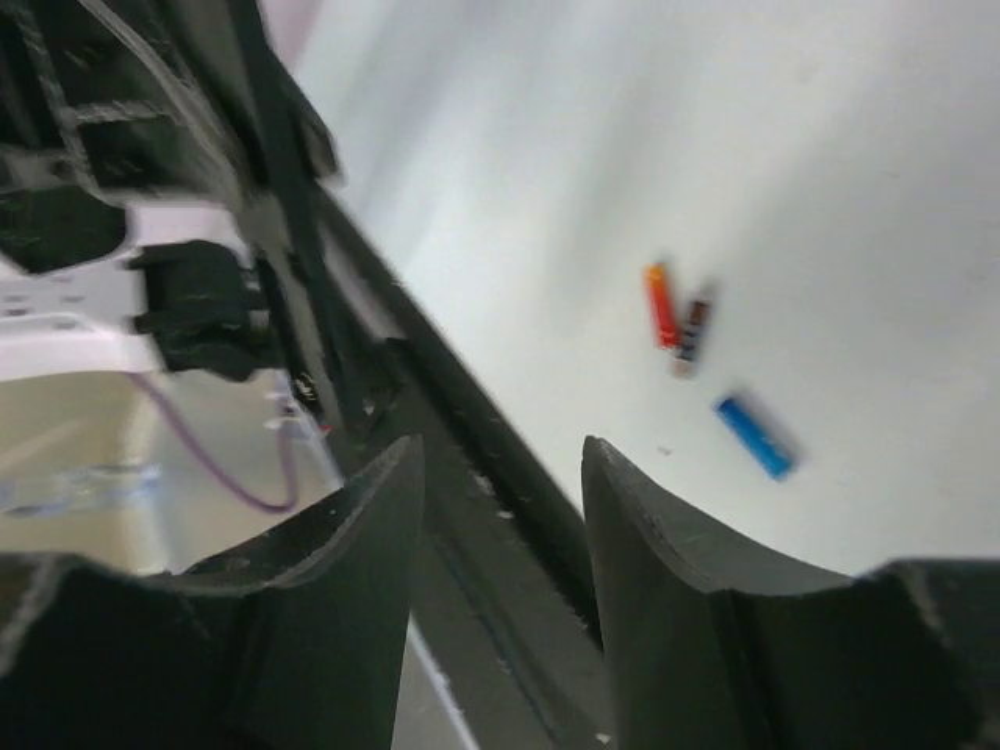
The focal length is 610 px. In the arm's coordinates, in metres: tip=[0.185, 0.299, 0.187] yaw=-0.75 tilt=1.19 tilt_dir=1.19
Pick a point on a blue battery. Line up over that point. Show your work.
Blue battery: pixel (772, 457)
Where the gripper would land: (758, 458)
Offset right in the picture: about 0.005 m
Offset up in the picture: about 0.001 m
Picture right, in the arm's axes = (cos(yaw), sin(yaw)) = (cos(-0.75), sin(-0.75)) = (0.732, -0.682)
Picture up, in the arm's axes = (-sin(yaw), cos(yaw)) = (0.682, 0.732)
Move = offset right * picture right + offset up * picture up = 0.005 * (0.732, -0.682) + 0.001 * (0.682, 0.732) = (0.004, -0.003) m
New position = tip + move = (0.185, 0.299) + (0.004, -0.003) = (0.189, 0.296) m
Distance to move = sqrt(0.004^2 + (-0.003)^2) = 0.005 m
Lined up before the move (within 0.02 m)? 0.005 < 0.02, so yes
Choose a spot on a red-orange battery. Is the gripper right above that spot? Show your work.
Red-orange battery: pixel (658, 282)
Where the gripper would land: (758, 458)
Offset right in the picture: about -0.041 m
Offset up in the picture: about 0.088 m
Picture right, in the arm's axes = (cos(yaw), sin(yaw)) = (cos(-0.75), sin(-0.75)) = (0.732, -0.682)
Picture up, in the arm's axes = (-sin(yaw), cos(yaw)) = (0.682, 0.732)
Move = offset right * picture right + offset up * picture up = -0.041 * (0.732, -0.682) + 0.088 * (0.682, 0.732) = (0.030, 0.092) m
New position = tip + move = (0.185, 0.299) + (0.030, 0.092) = (0.215, 0.391) m
Distance to move = sqrt(0.030^2 + 0.092^2) = 0.097 m
Lined up (within 0.02 m)? 0.097 >= 0.02, so no
